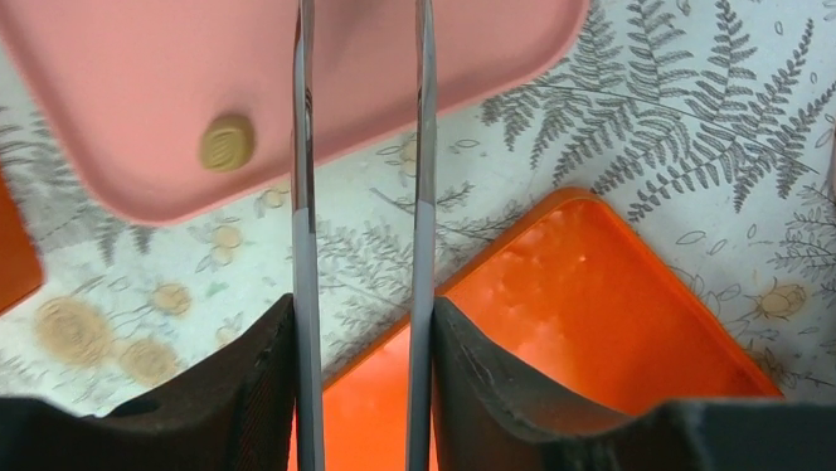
Aligning the TCP with the pink tray @ (142, 19) requires a shift to the left.
Measured from the camera, the pink tray @ (142, 19) is 8.7 inches away.
